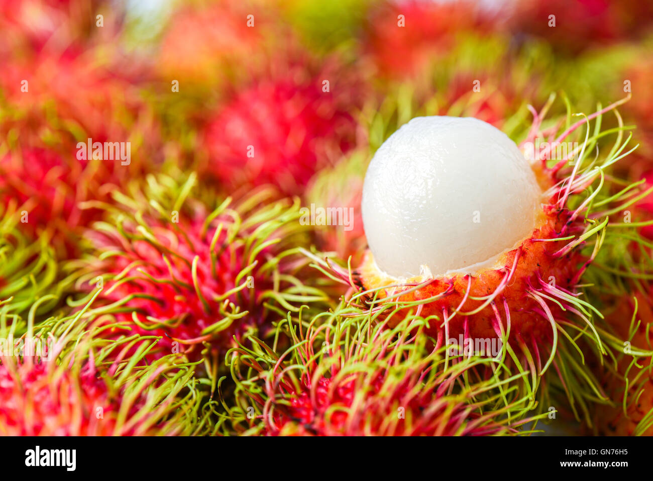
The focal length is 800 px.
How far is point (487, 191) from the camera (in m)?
0.146
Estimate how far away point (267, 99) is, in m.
0.213
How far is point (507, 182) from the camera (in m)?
0.148
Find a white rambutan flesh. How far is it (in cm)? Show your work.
Pixel: (447, 197)
Opposite edges: (365, 226), (529, 167)
Size in pixels = √((529 − 365)² + (226 − 167)²) = 174 px
Physical size ≈ 3.3 cm
Distance from the camera = focal length × physical size ÷ size in pixels = 800 × 3.3 ÷ 174 = 15.2 cm
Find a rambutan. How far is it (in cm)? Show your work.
Pixel: (494, 247)
Opposite edges: (369, 169), (599, 312)
Size in pixels = √((599 − 369)² + (312 − 169)²) = 271 px
Physical size ≈ 5.1 cm
Distance from the camera = focal length × physical size ÷ size in pixels = 800 × 5.1 ÷ 271 = 15.1 cm
